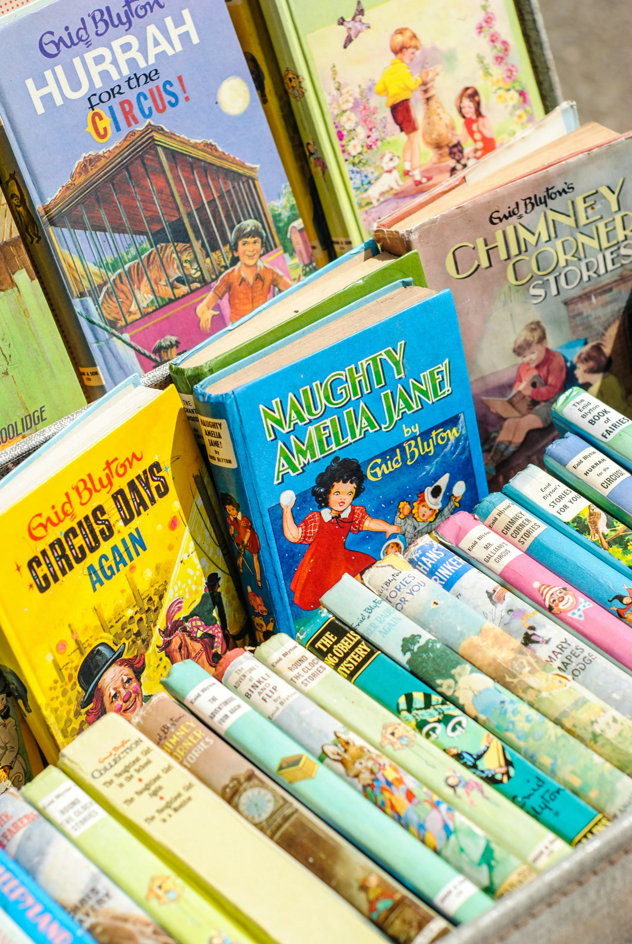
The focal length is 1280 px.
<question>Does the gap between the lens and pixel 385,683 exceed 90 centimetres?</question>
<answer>no</answer>
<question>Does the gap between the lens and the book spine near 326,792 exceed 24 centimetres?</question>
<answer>yes</answer>
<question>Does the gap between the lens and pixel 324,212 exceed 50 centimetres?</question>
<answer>yes</answer>
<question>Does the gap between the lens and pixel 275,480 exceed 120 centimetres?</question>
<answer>no</answer>
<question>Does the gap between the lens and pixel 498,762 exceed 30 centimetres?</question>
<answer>yes</answer>
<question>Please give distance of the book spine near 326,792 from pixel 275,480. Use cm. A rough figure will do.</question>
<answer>17 centimetres</answer>
